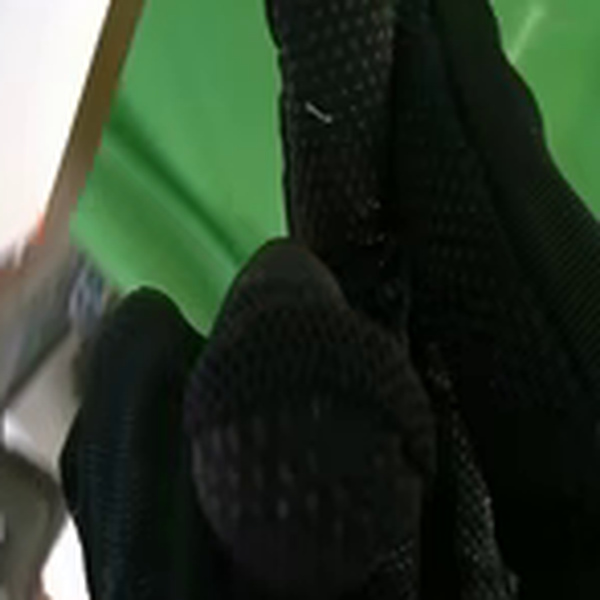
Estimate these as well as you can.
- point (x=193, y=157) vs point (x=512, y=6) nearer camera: point (x=512, y=6)
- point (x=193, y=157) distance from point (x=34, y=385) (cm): 198
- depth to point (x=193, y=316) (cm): 135
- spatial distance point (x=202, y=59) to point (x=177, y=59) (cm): 7
